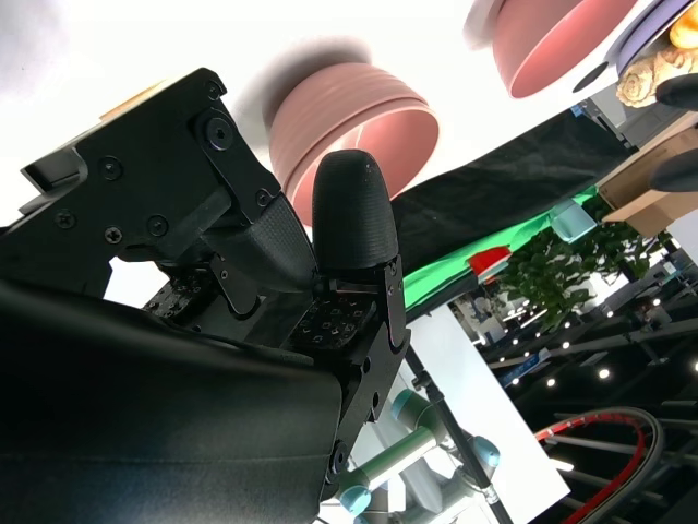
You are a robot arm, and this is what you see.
**Estimate the distance between the camera and point <394, 21>. [meters]**
The camera is 0.289 meters from point <394, 21>.

**Give the depth of point <245, 44> relative to the camera. [meters]**
0.235 meters or so.

**Depth of point <652, 467> from the viewer (meters)?**
About 3.719 meters.

**Which object lies further away from the lens, point <530, 288> or point <134, 94>?**
Point <530, 288>.

**Compute the depth of point <609, 372> in camera coordinates. [meters]**
Around 5.210 meters.

